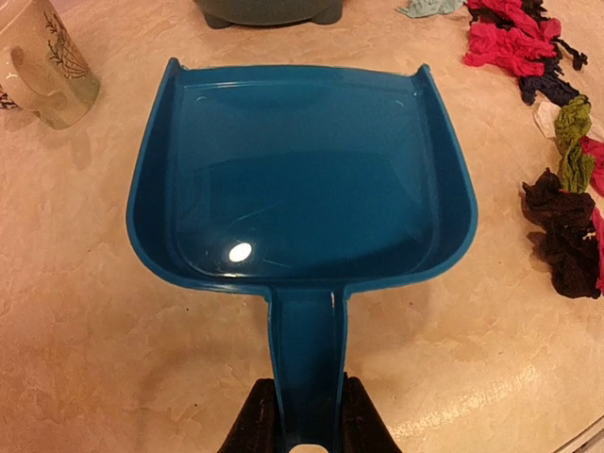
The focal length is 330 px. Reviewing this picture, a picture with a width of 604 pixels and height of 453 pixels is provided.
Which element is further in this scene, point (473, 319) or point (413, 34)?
point (413, 34)

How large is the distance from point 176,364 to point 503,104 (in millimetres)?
347

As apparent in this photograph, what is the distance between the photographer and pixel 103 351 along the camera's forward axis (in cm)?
20.7

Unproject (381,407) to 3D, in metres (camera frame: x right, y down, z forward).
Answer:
(0.050, 0.115, 0.188)

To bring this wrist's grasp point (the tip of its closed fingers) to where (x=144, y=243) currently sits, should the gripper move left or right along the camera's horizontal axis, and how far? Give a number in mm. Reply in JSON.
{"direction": "left", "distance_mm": 51}

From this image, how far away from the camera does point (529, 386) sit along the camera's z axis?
0.182m

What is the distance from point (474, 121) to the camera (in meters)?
0.252

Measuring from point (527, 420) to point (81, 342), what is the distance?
339mm

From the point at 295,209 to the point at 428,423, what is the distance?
6.71 inches

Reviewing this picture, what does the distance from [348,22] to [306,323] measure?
0.324 meters

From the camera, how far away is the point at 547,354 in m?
0.187

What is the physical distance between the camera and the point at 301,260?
117 millimetres

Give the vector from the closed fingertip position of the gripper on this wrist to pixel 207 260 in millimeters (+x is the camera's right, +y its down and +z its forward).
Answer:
(-35, -39, 21)

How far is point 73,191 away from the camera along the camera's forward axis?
0.254 m

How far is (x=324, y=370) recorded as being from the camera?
8.2 centimetres

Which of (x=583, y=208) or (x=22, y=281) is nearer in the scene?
(x=583, y=208)

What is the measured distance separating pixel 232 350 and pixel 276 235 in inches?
4.82

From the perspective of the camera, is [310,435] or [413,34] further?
[413,34]

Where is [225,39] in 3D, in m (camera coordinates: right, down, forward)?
(-0.080, -0.194, 0.301)

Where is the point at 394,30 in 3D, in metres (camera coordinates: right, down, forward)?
(0.093, -0.201, 0.293)

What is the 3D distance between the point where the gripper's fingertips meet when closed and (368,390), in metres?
0.119

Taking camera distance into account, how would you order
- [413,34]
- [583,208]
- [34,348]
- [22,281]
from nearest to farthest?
[583,208] → [34,348] → [22,281] → [413,34]

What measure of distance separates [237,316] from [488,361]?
0.174 meters

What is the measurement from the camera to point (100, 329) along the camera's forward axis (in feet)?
0.699

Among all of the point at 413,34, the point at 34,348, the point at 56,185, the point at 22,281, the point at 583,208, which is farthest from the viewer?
the point at 413,34

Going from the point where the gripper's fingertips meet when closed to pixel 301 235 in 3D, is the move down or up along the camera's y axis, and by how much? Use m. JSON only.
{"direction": "up", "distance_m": 0.048}

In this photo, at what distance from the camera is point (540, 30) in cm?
25.1
